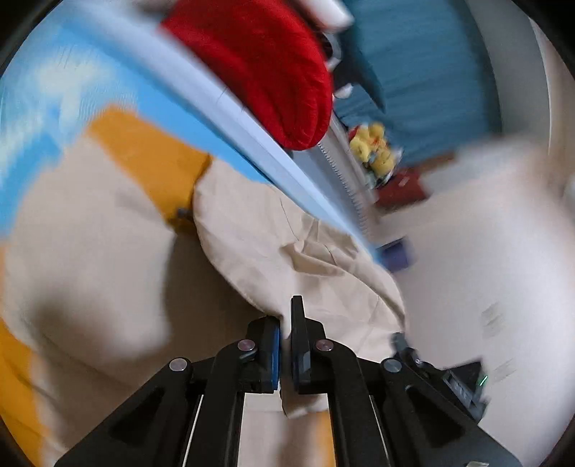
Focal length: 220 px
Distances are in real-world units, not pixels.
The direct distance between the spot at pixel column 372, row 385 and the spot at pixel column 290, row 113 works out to 0.568 m.
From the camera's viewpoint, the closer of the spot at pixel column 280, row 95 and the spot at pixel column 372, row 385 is the spot at pixel column 372, row 385.
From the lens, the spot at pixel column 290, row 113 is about 0.488 m away.
